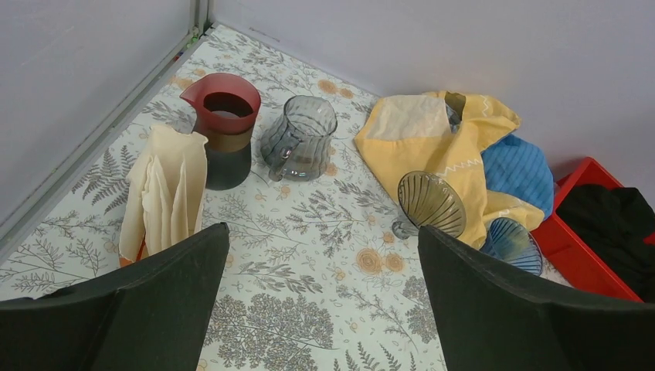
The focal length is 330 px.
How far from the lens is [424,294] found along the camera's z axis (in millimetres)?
473

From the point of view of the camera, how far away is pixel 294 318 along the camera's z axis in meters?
0.391

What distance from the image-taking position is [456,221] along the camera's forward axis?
467 mm

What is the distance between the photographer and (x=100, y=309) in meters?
0.066

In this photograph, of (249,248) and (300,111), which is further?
(300,111)

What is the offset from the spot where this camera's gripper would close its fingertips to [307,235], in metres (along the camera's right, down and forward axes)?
(-0.028, 0.045, 0.308)

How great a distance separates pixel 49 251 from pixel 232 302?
19.4 centimetres

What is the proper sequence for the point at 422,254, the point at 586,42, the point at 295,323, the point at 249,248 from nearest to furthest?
the point at 422,254 → the point at 295,323 → the point at 249,248 → the point at 586,42

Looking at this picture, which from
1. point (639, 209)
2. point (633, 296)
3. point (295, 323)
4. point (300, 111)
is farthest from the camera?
point (639, 209)

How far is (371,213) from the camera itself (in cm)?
51.7

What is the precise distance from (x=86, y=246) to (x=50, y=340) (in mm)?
371

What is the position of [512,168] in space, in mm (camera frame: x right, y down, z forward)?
(324, -36, 583)

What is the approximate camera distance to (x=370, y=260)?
470 mm

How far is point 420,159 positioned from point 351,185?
0.132 m

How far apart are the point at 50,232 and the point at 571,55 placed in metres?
0.807

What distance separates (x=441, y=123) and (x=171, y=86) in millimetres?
453

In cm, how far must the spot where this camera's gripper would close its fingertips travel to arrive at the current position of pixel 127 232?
20.8

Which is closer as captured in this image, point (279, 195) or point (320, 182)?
point (279, 195)

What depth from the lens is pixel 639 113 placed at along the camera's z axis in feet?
2.080

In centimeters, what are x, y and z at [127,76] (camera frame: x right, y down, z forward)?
(-29.9, -16.7, 48.7)

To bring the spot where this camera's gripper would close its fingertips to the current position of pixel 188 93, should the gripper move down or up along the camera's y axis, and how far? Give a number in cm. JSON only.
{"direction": "up", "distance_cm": 12.1}

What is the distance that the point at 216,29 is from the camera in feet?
2.059

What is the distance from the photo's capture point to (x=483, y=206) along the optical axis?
18.98 inches

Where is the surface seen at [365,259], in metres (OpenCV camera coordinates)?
(0.052, 0.099, 0.469)

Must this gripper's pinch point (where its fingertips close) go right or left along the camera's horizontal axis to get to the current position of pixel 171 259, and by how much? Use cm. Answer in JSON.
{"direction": "left", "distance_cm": 4.5}

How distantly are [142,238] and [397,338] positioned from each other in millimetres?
320
